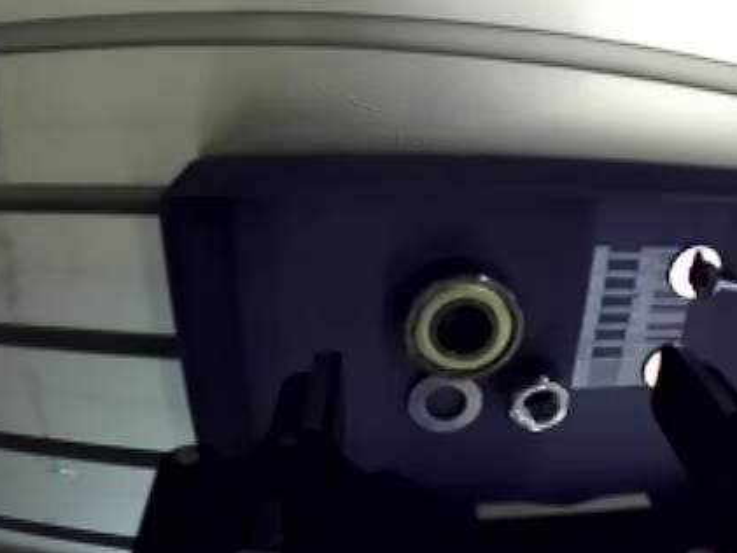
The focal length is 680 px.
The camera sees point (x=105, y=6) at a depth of 164mm.
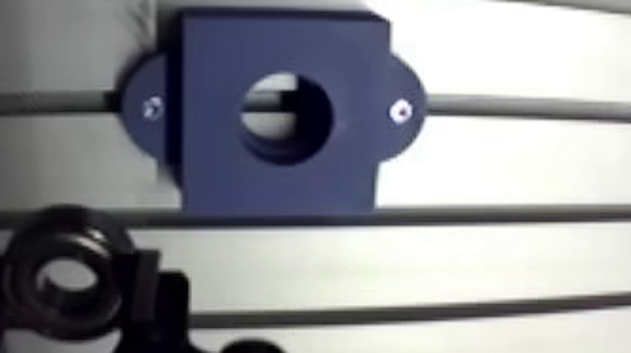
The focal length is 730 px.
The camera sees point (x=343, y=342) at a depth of 335mm.
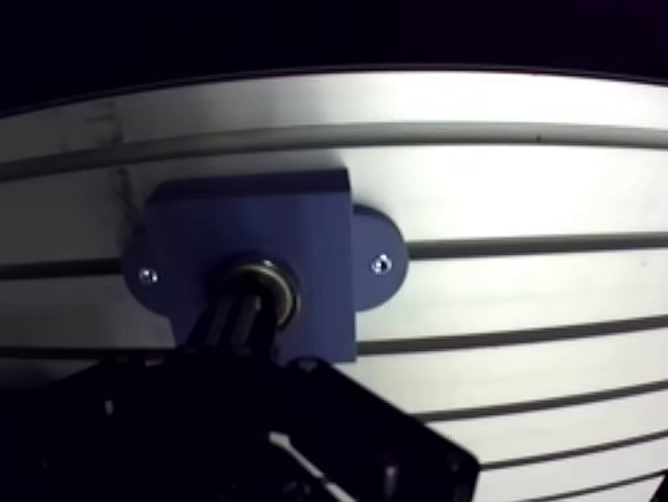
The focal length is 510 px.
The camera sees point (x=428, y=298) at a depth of 223mm.
